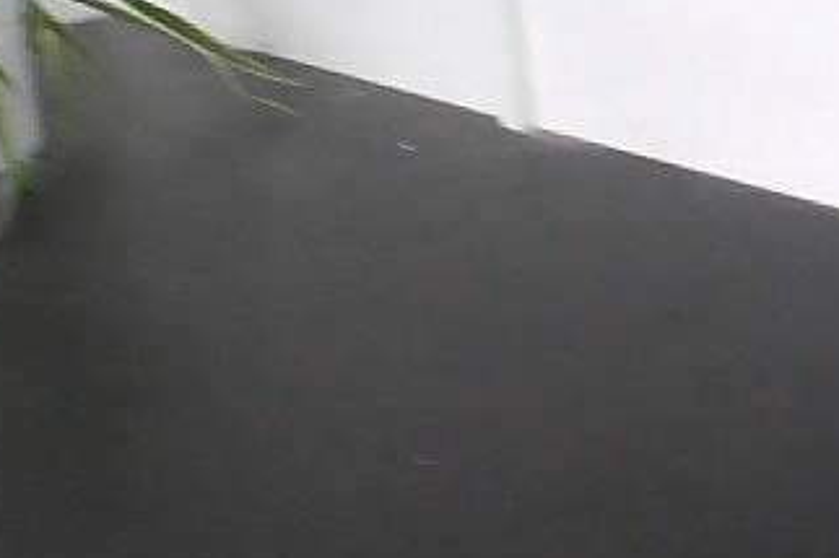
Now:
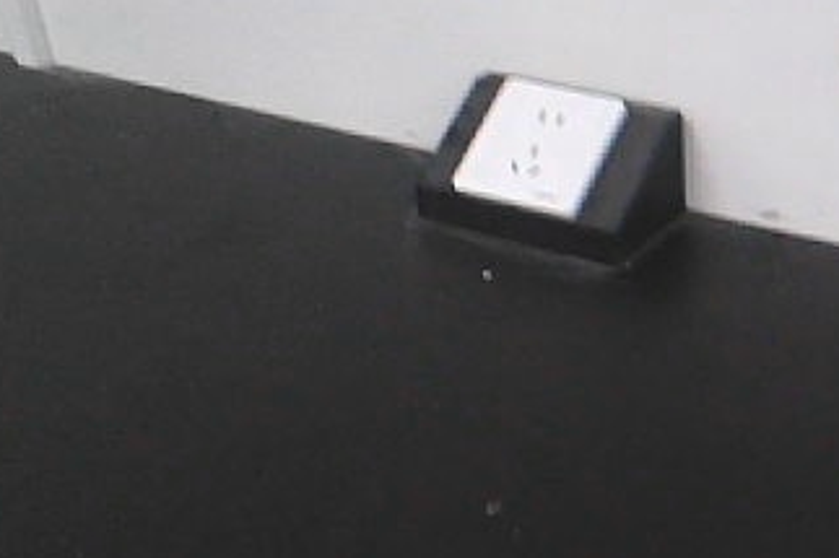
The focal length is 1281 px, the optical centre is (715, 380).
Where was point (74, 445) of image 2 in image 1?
[528, 536]
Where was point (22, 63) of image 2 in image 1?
[506, 126]
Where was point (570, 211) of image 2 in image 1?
out of view
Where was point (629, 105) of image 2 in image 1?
out of view
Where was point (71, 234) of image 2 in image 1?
[541, 300]
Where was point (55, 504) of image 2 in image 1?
out of view
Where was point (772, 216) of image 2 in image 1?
out of view
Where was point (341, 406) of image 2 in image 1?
[818, 523]
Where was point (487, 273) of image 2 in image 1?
out of view
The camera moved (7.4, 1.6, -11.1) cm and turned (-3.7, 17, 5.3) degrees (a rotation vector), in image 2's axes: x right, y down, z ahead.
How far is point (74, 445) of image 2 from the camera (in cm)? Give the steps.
Match in image 1: (528, 536)
Lens distortion: small
With the camera's turn undone = (528, 536) rotated by (3.7, -17, -5.3) degrees = (126, 499)
Disparity in y = 499 - 445 = 54 px
Pixels from centre = 499 - 380 = 119 px
Depth = (focal length * move down - pixels from centre * move ahead) / disparity = (1281 * 1.6 - 119 * (-11.1)) / 54 = (2049.6 - (-1320.9)) / 54 = 3370.5 / 54 = 62.4 cm
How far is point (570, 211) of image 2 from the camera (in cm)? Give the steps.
Match in image 1: out of view, so can't triangulate
Depth by eye: about 75.8 cm
